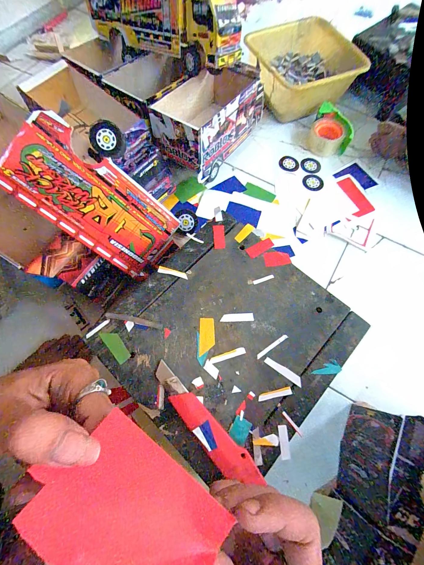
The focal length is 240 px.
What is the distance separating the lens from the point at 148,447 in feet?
0.457

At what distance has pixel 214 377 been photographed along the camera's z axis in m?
0.302

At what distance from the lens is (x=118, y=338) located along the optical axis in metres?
0.320

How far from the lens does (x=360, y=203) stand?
0.626 metres

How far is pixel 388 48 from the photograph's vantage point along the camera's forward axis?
2.024 ft

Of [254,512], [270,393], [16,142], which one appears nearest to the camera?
[254,512]

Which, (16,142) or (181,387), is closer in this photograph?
(181,387)

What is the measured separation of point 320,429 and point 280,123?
0.775 m

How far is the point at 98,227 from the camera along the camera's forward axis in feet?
1.344

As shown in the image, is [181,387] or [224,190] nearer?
[181,387]

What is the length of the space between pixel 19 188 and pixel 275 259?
39.4 centimetres

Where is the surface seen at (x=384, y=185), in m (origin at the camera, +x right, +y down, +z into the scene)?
(0.452, -0.255, 0.635)

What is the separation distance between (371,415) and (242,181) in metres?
0.585

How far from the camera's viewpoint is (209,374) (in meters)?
0.304

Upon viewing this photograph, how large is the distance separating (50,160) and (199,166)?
0.285 metres

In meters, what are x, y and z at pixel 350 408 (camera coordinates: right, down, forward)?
(0.264, 0.241, 0.460)

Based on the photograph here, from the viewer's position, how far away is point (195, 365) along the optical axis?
1.010 feet

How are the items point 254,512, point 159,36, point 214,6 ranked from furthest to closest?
point 159,36, point 214,6, point 254,512

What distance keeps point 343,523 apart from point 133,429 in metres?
0.411

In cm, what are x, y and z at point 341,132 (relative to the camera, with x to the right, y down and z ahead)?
(33.9, -39.3, 63.3)

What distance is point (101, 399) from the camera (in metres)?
0.155

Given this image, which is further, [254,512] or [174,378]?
[174,378]

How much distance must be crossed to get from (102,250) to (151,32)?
1.574ft
